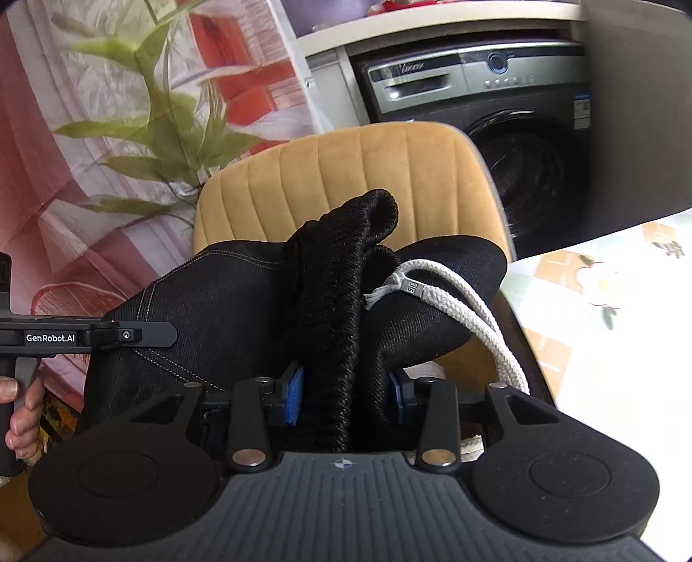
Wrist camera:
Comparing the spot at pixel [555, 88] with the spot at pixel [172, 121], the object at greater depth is the spot at pixel [555, 88].
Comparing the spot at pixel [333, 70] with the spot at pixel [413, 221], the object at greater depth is the spot at pixel [333, 70].
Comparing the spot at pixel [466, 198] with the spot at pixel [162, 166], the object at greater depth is the spot at pixel [162, 166].
